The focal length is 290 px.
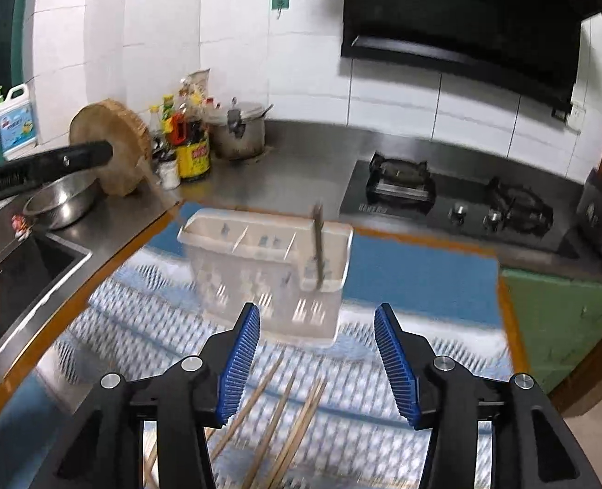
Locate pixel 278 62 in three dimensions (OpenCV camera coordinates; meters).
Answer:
(-0.094, -0.701, 0.940)

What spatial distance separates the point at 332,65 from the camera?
0.898 meters

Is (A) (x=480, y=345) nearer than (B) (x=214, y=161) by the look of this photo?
Yes

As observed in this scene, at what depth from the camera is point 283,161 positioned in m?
0.983

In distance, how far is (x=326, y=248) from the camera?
0.338 metres

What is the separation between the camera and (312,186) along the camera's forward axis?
819 mm

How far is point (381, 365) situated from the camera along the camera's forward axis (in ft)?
1.074

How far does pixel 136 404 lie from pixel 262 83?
1169 millimetres

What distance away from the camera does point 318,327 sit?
0.344 meters

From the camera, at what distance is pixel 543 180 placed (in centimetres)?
82.5

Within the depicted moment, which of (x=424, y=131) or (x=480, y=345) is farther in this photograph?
(x=424, y=131)

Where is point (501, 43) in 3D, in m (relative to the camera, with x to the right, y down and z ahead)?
(0.655, -0.668, 0.589)

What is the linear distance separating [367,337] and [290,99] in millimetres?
960

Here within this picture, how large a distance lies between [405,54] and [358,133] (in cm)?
35.3

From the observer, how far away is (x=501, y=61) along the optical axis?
632 mm

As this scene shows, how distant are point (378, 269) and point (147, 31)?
1.039 metres

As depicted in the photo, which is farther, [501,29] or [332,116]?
[332,116]

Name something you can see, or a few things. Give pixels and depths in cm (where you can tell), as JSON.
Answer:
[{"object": "black gas hob", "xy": [454, 200]}, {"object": "steel bowl", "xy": [63, 200]}, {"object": "steel counter", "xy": [296, 164], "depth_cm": 96.9}, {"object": "dark utensil", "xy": [318, 242]}, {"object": "round wooden board", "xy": [116, 150]}, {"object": "pot", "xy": [238, 131], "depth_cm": 81.4}]
